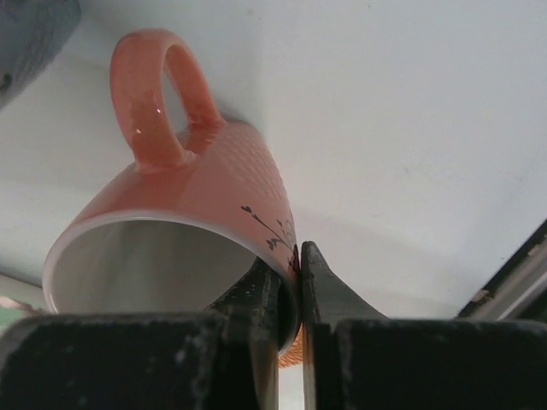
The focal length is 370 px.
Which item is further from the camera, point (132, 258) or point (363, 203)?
point (363, 203)

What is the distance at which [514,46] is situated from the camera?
6.45 inches

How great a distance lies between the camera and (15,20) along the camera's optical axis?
113 mm

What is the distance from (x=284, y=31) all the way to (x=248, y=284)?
12.1cm

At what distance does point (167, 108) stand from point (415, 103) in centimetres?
12.6

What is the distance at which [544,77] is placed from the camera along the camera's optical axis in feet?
0.561

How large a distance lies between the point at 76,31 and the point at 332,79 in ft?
0.394

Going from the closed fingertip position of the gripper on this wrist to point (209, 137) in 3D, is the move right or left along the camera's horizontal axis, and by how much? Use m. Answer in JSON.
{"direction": "left", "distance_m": 0.032}

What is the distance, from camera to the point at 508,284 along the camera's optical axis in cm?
26.2

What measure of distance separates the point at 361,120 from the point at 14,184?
20.6 centimetres

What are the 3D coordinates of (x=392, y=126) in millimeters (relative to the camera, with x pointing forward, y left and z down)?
(191, -63, -41)

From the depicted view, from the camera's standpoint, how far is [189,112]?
0.158 m

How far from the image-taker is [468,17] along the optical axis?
15.8 cm

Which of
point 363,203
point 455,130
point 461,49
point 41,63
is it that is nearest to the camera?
point 41,63

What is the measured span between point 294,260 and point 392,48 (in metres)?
0.114

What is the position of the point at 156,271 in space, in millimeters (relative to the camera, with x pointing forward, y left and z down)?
(151, 47, 27)

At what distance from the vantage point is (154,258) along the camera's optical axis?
0.152 metres

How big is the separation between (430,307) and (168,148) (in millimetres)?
244

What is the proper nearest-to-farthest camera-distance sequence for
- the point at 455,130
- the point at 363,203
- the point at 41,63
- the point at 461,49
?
the point at 41,63 < the point at 461,49 < the point at 455,130 < the point at 363,203

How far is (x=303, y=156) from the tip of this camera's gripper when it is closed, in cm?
7.1

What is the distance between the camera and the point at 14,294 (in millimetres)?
278

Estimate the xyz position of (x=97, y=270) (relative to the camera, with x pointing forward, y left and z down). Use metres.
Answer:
(0.130, 0.061, 0.023)

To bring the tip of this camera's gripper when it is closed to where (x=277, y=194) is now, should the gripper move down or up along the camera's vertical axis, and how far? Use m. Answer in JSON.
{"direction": "up", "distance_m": 0.022}

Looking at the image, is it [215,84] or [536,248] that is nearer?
[215,84]

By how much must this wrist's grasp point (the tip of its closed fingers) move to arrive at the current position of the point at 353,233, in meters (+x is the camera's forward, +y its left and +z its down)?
(0.086, -0.045, 0.000)

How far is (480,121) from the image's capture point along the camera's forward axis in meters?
0.186
